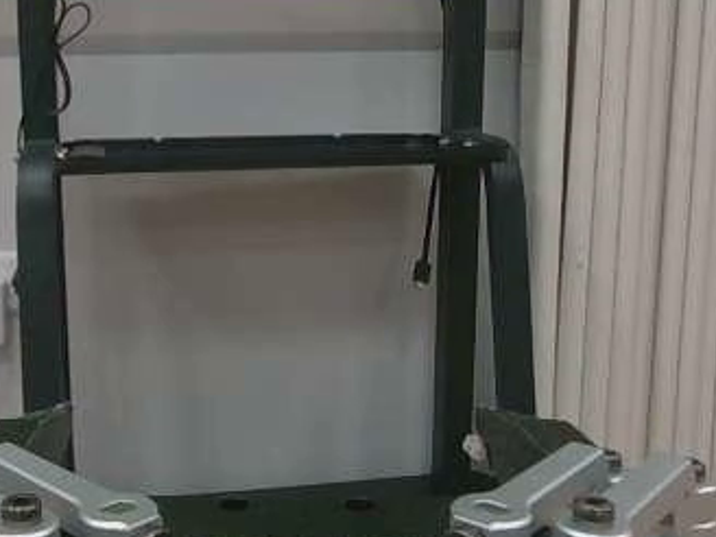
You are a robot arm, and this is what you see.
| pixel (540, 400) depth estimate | 116 cm |
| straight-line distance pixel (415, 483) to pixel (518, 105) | 55 cm |
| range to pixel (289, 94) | 114 cm |
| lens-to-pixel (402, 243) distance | 123 cm |
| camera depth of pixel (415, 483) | 127 cm |
